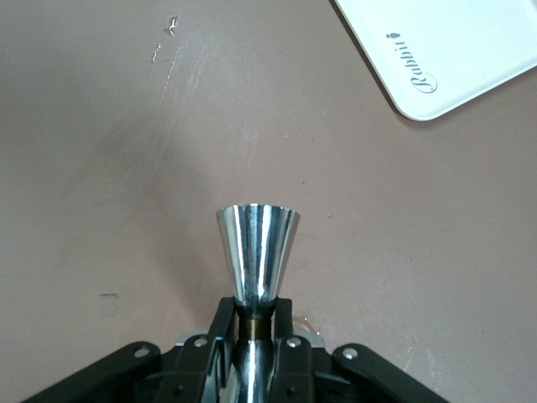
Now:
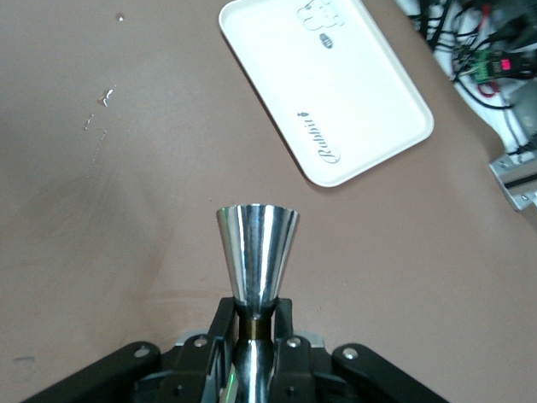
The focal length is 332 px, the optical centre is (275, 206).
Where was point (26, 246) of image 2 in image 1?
[103, 185]
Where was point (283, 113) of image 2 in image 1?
[370, 36]
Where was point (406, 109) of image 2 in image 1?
[526, 22]
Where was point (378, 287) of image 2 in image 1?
[480, 237]
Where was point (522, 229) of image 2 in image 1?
out of view
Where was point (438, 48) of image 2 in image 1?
out of view
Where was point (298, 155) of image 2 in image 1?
[387, 84]
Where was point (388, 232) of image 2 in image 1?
[495, 175]
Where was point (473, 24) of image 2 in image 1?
out of view
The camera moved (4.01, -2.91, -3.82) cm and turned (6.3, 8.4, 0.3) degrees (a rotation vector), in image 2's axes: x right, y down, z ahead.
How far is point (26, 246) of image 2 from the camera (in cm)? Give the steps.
Match in image 1: (103, 185)
Lens distortion: small
Without the rotation = (103, 185) rotated by (-6.3, -8.4, -0.3) degrees = (36, 222)
Parallax in y = 222 - 246 = -24 px
Pixels from centre = 222 - 206 = 16 px
Depth = (focal length * move down - pixels from centre * move ahead) / parallax = (332 * (-2.91) - 16 * (-3.82)) / (-24) = (-966.12 - (-61.12)) / (-24) = -905 / (-24) = 37.7 cm
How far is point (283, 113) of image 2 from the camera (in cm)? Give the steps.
Match in image 1: (370, 36)
Lens distortion: small
Without the rotation = (370, 36) rotated by (-6.3, -8.4, -0.3) degrees = (315, 84)
Parallax in x = 315 - 283 = 32 px
Pixels from centre = 315 - 275 = 40 px
Depth = (focal length * move right - pixels from centre * move ahead) / parallax = (332 * 4.01 - 40 * (-3.82)) / 32 = (1331.32 - (-152.8)) / 32 = 1484.12 / 32 = 46.4 cm
